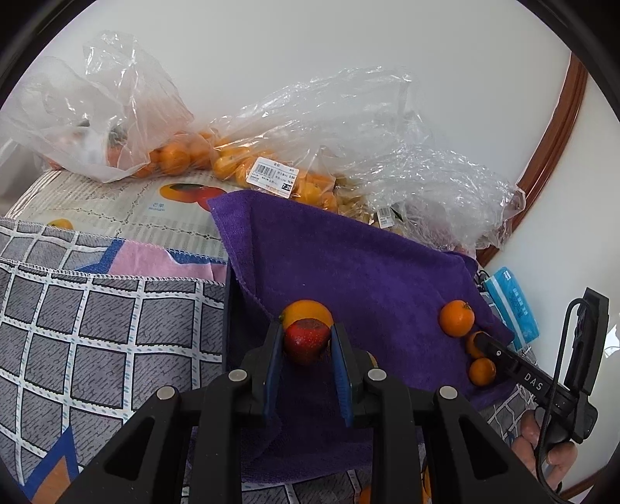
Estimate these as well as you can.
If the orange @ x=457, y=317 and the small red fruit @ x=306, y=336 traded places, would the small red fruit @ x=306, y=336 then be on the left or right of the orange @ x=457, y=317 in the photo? right
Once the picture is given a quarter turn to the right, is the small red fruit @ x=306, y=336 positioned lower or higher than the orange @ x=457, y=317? higher
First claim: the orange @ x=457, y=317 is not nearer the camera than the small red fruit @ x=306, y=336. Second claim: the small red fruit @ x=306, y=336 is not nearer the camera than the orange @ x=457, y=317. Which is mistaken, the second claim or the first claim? the second claim
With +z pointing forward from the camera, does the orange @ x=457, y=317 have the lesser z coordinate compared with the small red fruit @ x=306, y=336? no
